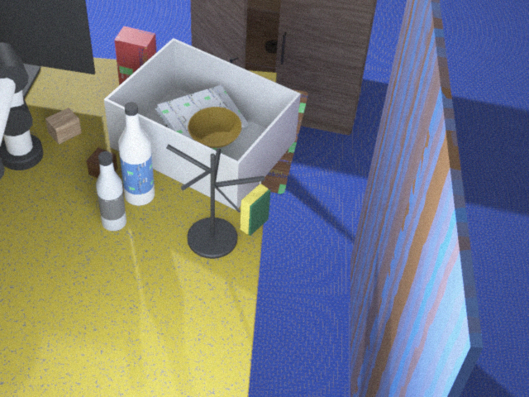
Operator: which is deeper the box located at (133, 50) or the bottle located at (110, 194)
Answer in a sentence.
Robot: Of the pair the box located at (133, 50) and the bottle located at (110, 194), the one farther out is the box.
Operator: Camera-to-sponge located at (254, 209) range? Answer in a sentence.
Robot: The sponge located at (254, 209) has a depth from the camera of 1.85 metres.
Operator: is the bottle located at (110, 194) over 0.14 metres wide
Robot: No.
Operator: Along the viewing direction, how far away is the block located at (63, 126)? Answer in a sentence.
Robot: The distance between the camera and the block located at (63, 126) comes out to 2.14 metres.
